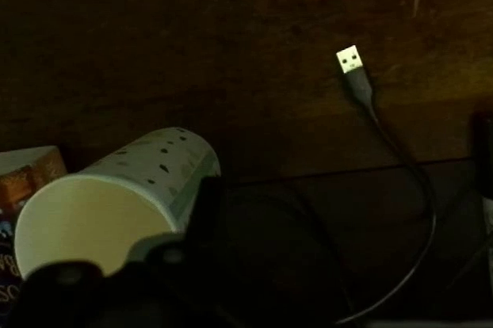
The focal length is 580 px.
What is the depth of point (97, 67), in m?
0.360
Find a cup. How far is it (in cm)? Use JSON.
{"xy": [120, 204], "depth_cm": 26.6}
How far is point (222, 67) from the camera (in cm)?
34.8
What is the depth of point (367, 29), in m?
0.327
